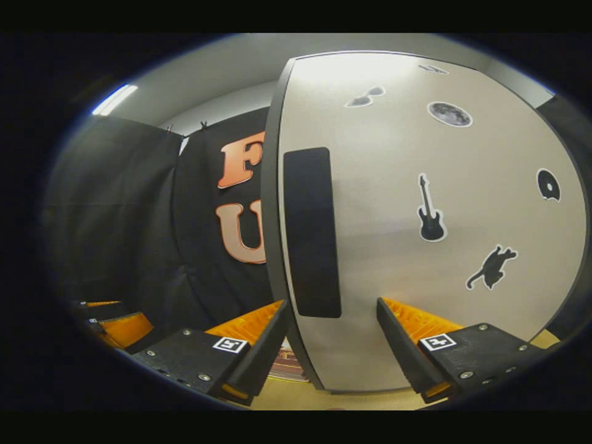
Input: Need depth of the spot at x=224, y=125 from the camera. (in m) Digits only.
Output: 0.517
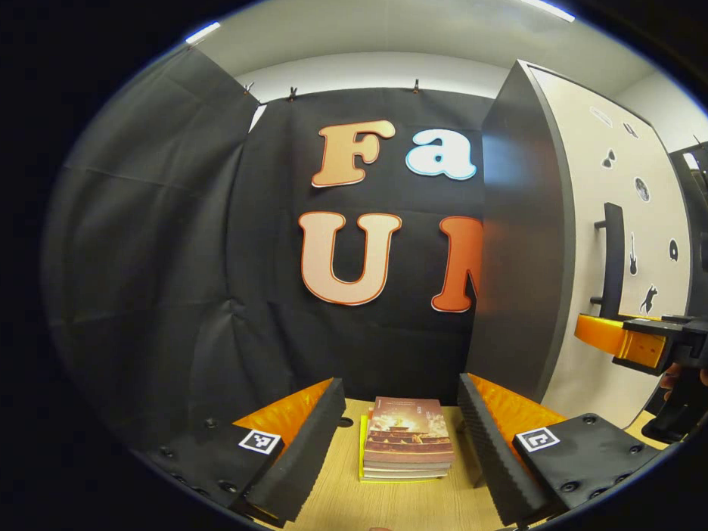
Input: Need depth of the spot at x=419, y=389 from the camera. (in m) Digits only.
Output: 0.678
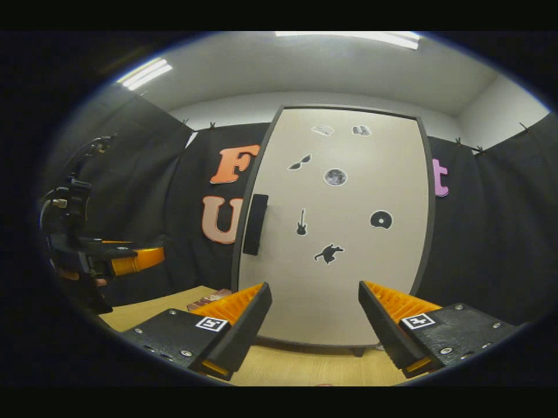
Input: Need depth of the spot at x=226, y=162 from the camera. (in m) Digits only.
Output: 0.896
